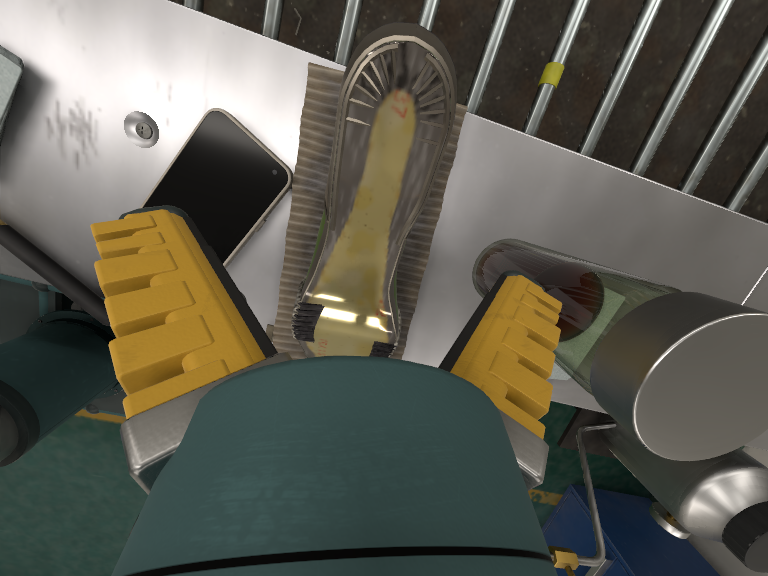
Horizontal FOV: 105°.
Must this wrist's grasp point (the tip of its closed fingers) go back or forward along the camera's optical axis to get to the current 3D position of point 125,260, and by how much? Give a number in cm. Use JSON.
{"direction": "back", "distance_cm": 4.7}

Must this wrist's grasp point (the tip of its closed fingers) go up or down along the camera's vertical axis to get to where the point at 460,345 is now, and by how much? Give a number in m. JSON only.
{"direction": "down", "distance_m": 0.022}

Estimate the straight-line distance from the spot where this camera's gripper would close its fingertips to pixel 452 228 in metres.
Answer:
0.176

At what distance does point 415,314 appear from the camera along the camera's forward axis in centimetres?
29.4

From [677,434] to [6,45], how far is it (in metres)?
0.460

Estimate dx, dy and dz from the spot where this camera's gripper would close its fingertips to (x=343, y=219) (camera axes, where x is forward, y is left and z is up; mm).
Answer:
(54, 12, 34)

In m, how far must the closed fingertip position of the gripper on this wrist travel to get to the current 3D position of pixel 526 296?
0.064

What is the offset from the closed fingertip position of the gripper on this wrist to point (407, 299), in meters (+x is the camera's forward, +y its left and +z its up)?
(0.162, -0.034, -0.017)

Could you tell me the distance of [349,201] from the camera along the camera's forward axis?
0.546ft

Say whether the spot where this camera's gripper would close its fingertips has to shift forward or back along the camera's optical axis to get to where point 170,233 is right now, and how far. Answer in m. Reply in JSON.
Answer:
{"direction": "back", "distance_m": 0.035}

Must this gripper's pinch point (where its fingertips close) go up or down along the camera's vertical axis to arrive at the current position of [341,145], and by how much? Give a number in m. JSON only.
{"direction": "up", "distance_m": 0.068}

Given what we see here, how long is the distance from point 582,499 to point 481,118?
185.7cm

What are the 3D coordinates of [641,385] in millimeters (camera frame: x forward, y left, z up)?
(107, -94, -35)

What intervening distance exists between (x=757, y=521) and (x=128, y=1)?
37.42 inches

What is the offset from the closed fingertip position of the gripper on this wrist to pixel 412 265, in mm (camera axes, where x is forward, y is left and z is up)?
(151, -37, 15)

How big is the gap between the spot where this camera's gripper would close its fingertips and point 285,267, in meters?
0.166

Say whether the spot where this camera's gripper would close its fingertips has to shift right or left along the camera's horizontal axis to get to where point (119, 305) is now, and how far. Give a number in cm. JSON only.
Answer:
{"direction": "left", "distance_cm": 4.4}

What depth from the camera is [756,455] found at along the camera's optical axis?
124.0cm

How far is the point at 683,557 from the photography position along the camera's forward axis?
1.267m

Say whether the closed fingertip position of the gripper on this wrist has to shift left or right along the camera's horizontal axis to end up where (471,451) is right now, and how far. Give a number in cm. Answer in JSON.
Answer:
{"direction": "right", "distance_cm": 2.4}
